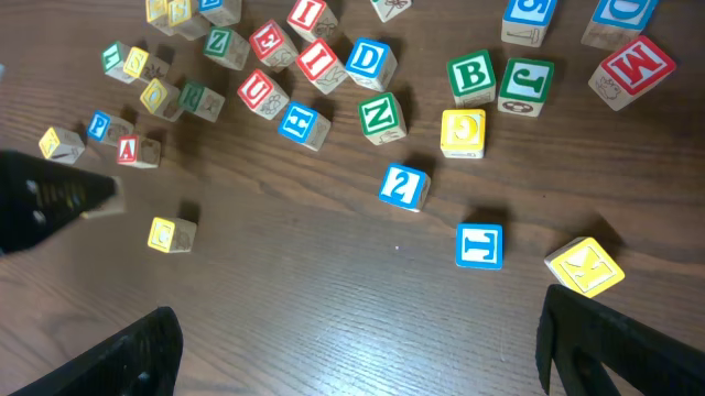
If you scatter-plot the objects' pixel coordinates on matplotlib's default y-up axes without inverting them, which of the blue-faced cube seen at (370, 66) or the yellow cube seen at (581, 264) is plotted lower?
The blue-faced cube

If your eyes travel up the frame, which of the blue-edged cube seen at (478, 237) or the blue-faced cube seen at (370, 66) is the final one they meet?
The blue-faced cube

Does a push to the right in the image carry the blue-faced cube seen at (370, 66) toward or away from the yellow cube seen at (581, 264)?
Toward

If the yellow cube seen at (581, 264) shifted slightly right in the frame, would the horizontal distance between the yellow cube seen at (581, 264) and the blue-faced cube seen at (370, 66) shrink?
No

